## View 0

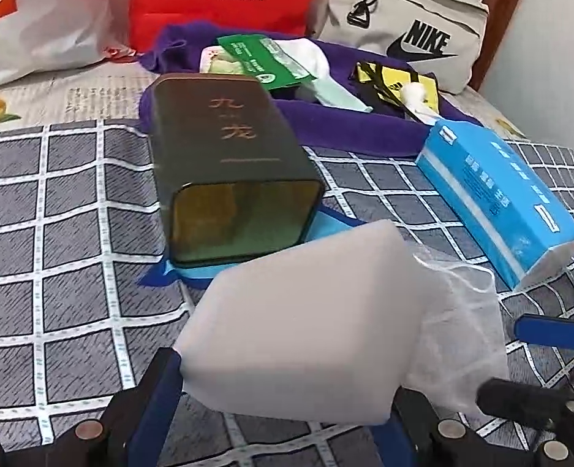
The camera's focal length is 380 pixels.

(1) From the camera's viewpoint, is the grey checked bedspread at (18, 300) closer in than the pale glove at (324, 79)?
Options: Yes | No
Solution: Yes
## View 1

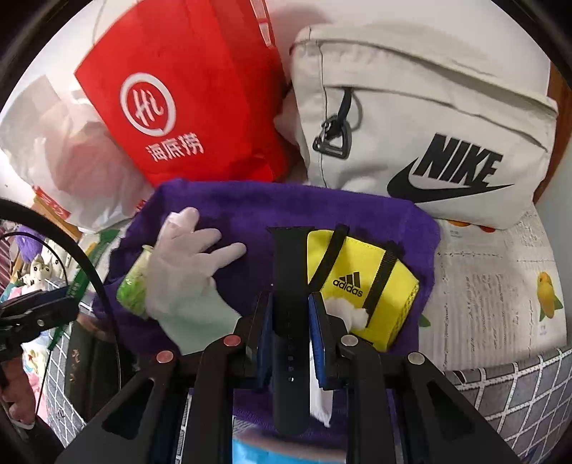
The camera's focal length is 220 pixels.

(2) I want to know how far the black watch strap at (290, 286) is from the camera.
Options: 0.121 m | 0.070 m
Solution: 0.121 m
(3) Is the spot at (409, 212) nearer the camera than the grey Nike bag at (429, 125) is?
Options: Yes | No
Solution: No
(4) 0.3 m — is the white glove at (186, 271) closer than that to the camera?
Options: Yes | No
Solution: Yes
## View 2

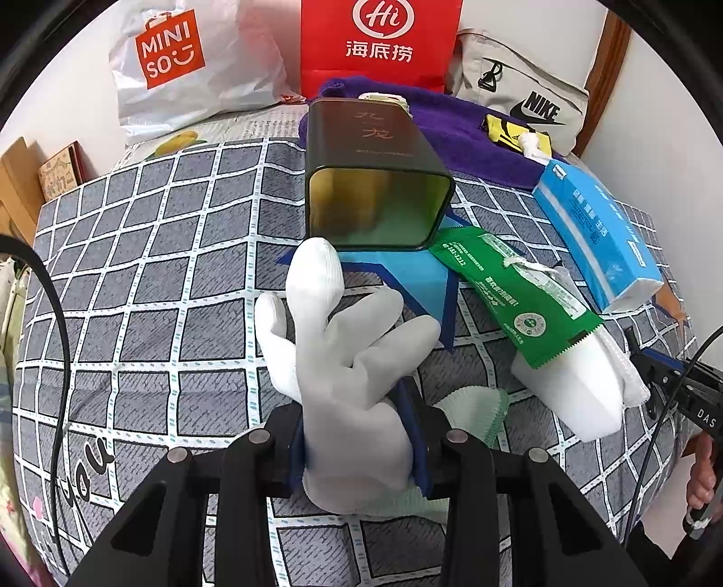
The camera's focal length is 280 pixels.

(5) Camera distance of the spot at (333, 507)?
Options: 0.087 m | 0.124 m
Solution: 0.087 m
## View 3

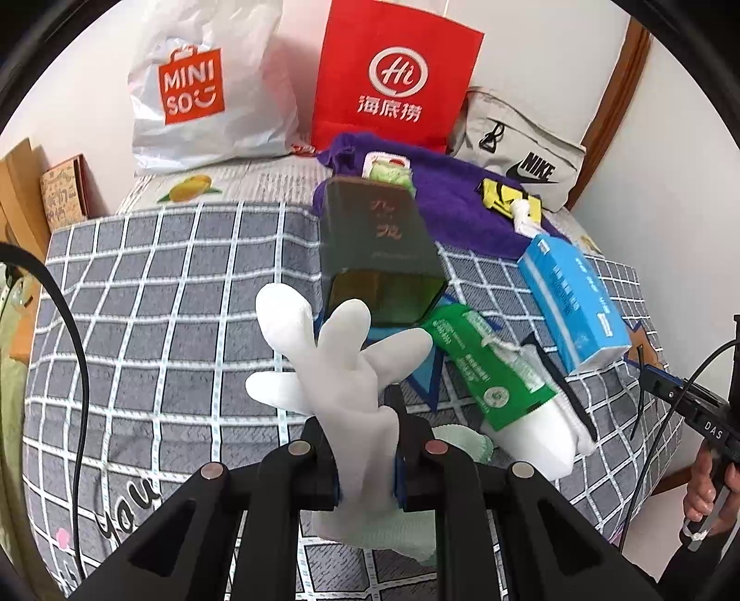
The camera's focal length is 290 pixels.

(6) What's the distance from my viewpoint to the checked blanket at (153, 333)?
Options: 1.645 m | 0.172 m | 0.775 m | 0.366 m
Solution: 0.172 m
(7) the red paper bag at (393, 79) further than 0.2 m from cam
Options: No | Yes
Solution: Yes
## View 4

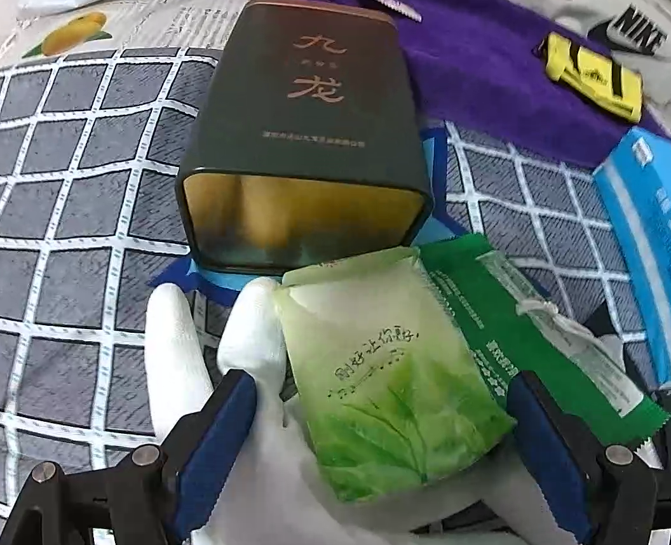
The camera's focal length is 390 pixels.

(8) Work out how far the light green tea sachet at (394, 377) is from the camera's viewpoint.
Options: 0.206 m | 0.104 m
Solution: 0.104 m
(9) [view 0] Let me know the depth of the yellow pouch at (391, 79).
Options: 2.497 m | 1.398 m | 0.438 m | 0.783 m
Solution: 0.438 m
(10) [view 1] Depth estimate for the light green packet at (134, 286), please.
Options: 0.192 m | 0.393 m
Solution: 0.192 m
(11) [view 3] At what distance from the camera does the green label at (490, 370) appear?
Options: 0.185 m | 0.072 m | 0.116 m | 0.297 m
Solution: 0.185 m
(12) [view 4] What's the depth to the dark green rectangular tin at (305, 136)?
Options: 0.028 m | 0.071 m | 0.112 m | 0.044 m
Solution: 0.112 m
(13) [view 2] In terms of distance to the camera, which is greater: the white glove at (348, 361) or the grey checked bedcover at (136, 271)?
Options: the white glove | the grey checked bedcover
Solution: the grey checked bedcover
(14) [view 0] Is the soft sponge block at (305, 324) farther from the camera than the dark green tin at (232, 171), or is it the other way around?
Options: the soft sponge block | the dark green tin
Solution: the dark green tin
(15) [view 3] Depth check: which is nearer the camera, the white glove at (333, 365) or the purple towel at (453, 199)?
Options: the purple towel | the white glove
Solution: the white glove
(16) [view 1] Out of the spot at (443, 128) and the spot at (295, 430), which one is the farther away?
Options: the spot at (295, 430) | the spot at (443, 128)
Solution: the spot at (443, 128)
